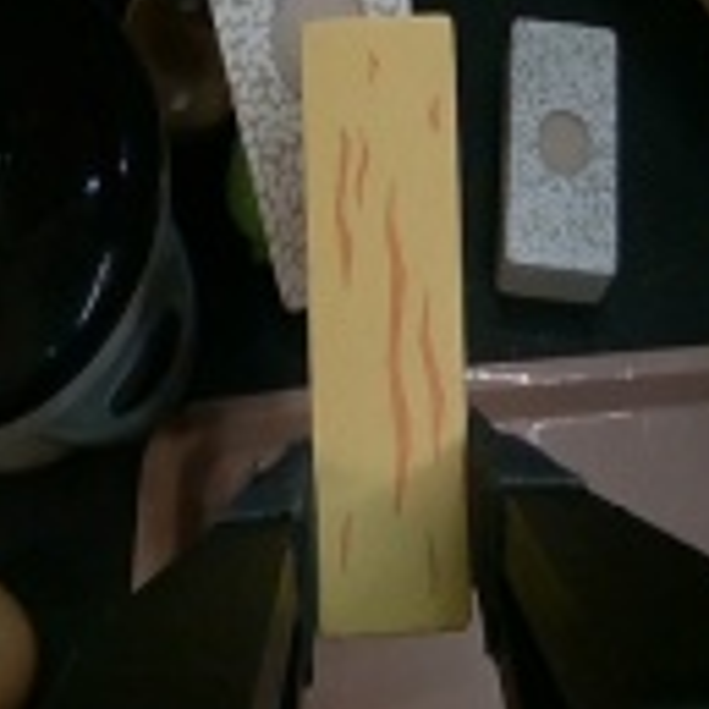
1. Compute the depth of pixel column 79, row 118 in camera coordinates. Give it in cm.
21.2 centimeters
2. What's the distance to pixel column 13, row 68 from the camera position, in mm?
212 millimeters
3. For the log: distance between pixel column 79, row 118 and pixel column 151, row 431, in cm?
8.8 centimeters
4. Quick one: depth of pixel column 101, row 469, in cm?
28.1 centimeters
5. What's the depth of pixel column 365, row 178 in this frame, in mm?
134 millimeters
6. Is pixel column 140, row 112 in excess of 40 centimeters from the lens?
no
